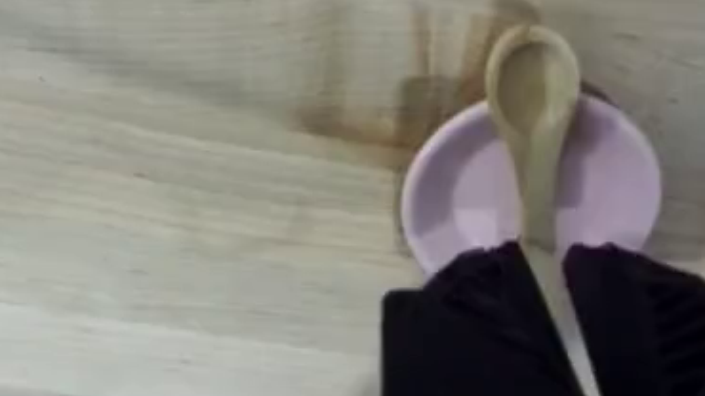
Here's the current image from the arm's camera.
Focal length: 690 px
- Which would the camera see as farther away: point (x=606, y=42) or point (x=281, y=214)? Reply in plain English.
- My answer is point (x=281, y=214).
- Let me know whether the pink plate at pixel (x=606, y=185) is farther from the camera than 33 centimeters. Return a boolean.
- false
- Report the depth value at point (x=686, y=153). Reply in plain English.
- 21.2 centimeters, roughly.
- Please verify whether the lens is less than 30 centimeters from point (x=402, y=259). Return a boolean.
- true
- How far is point (x=351, y=39) from me, looking through this camera? Reply in plain English.
- Looks like 19.8 centimeters.
- For the log: distance between point (x=686, y=153) and the pink plate at pixel (x=606, y=185)? Reply in plain English.
- My estimate is 2.8 centimeters.
